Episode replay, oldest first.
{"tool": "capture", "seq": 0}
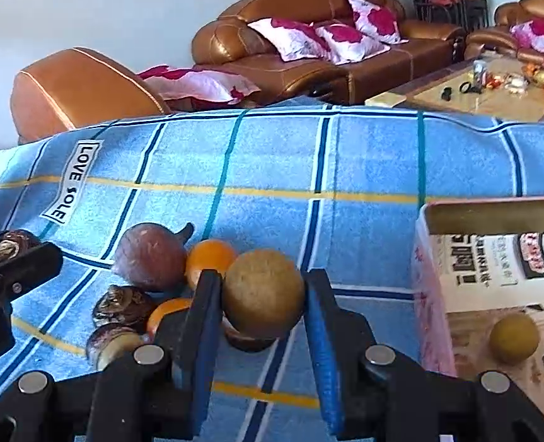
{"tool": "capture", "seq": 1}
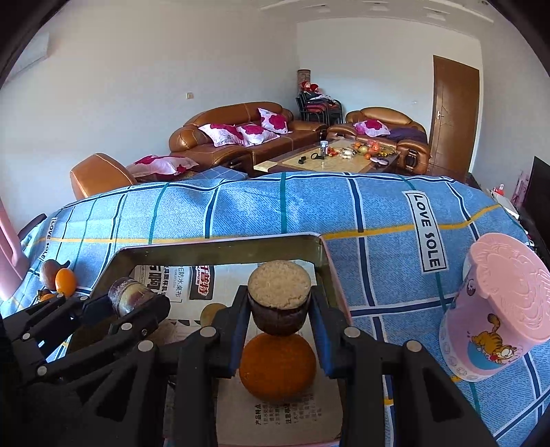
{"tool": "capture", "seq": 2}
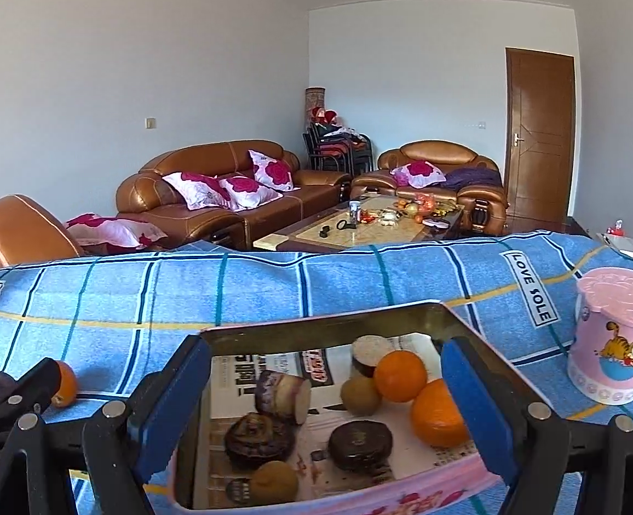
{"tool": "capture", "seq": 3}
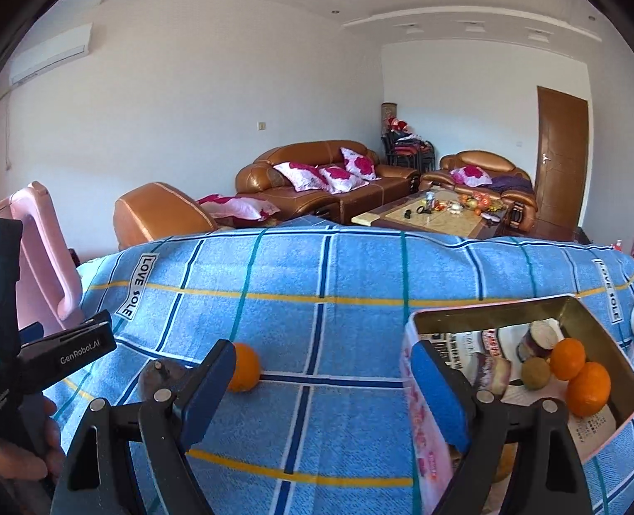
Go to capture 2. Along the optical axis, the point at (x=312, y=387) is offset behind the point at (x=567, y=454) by 186 millimeters.
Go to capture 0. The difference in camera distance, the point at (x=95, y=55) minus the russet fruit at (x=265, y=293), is 965 millimeters.
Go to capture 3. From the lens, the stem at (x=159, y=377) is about 130 millimeters away.
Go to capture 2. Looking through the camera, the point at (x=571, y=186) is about 3173 millimeters away.
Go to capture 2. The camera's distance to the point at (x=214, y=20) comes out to 2583 millimeters.
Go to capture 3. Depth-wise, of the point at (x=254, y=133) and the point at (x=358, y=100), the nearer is the point at (x=254, y=133).
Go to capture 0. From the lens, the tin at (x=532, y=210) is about 215 millimeters away.
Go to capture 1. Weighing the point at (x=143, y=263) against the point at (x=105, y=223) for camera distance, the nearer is the point at (x=143, y=263).
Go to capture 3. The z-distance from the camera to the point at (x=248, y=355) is 173 millimeters.
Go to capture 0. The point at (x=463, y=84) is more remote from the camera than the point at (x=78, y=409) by 1332 millimeters.
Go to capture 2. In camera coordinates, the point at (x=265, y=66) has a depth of 3376 millimeters.
